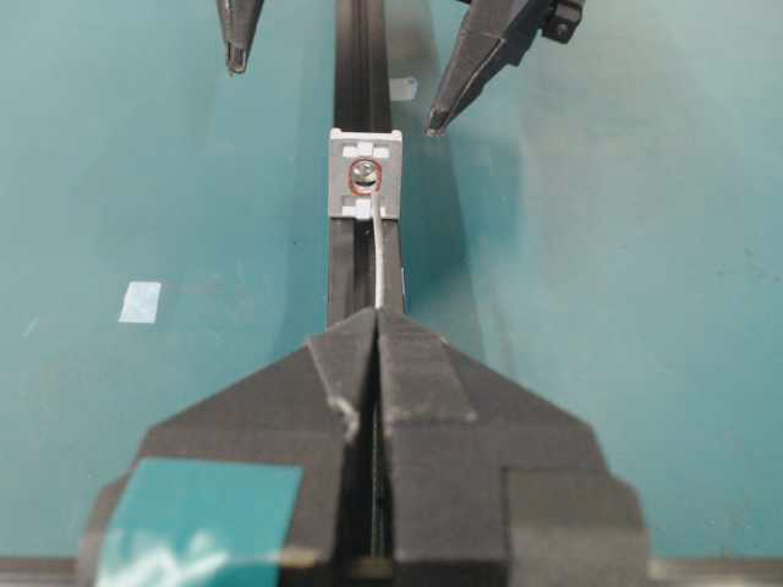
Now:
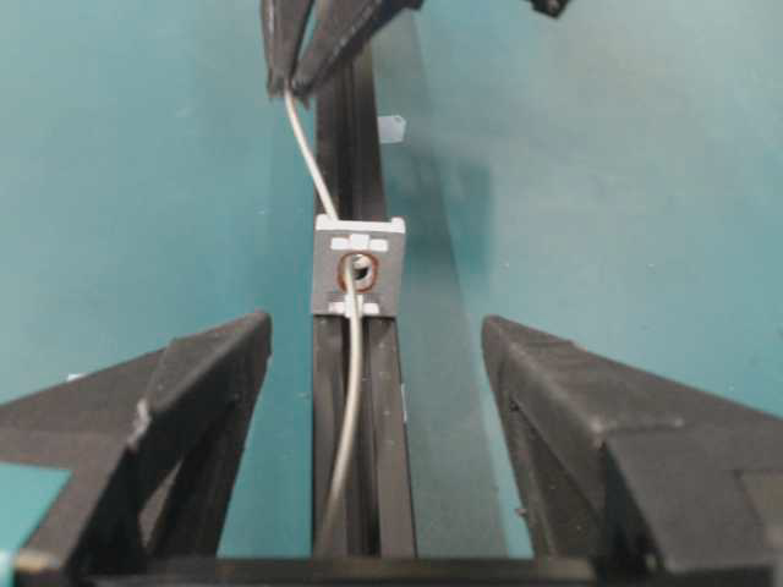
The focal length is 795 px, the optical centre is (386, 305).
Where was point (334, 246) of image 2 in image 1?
[345, 154]
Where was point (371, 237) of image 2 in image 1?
[375, 146]
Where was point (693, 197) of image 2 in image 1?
[675, 141]
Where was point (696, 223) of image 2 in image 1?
[677, 162]
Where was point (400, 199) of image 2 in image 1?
[411, 146]
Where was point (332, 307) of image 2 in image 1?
[345, 210]
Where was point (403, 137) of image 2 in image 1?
[414, 96]
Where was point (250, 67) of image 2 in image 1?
[279, 39]
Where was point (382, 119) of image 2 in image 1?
[396, 79]
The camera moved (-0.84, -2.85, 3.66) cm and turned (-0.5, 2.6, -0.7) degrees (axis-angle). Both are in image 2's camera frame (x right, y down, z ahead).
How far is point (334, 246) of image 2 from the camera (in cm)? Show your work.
Match in image 1: (345, 154)
Lens distortion: small
With the camera's turn undone = (345, 154) rotated by (0.5, -2.6, 0.7) degrees = (311, 146)
Shift in y = 146 - 246 = -100 px
Pixels from centre = 146 - 305 = -159 px
Depth = (focal length * move down - pixels from centre * move ahead) / shift = (795 * (-2.85) - (-159) * 3.66) / (-100) = (-2265.75 - (-581.94)) / (-100) = -1683.81 / (-100) = 16.8 cm
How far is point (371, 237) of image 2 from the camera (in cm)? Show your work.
Match in image 1: (375, 146)
Lens distortion: small
With the camera's turn undone = (375, 146) rotated by (0.5, -2.6, 0.7) degrees = (341, 138)
Shift in y = 138 - 237 = -99 px
Pixels from centre = 138 - 305 = -167 px
Depth = (focal length * move down - pixels from centre * move ahead) / shift = (795 * (-2.85) - (-167) * 3.66) / (-99) = (-2265.75 - (-611.22)) / (-99) = -1654.53 / (-99) = 16.7 cm
